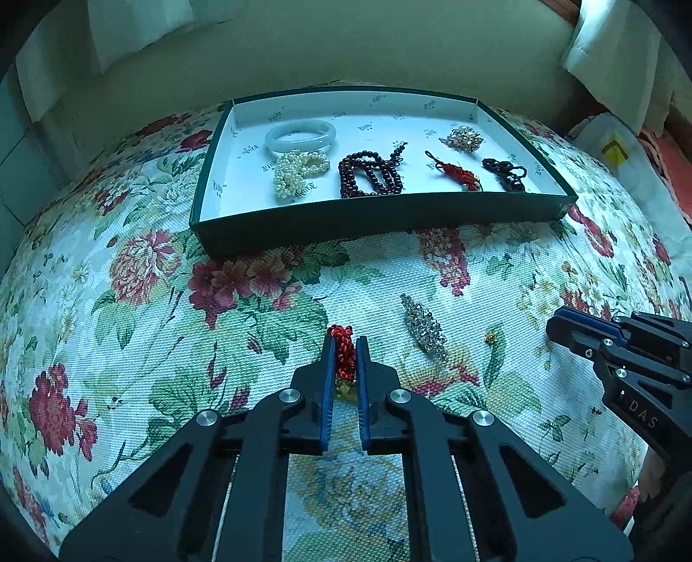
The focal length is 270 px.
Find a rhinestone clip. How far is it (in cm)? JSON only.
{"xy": [424, 326], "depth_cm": 13.7}
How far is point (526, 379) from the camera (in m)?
0.128
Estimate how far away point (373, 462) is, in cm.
10.6
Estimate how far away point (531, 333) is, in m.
0.144
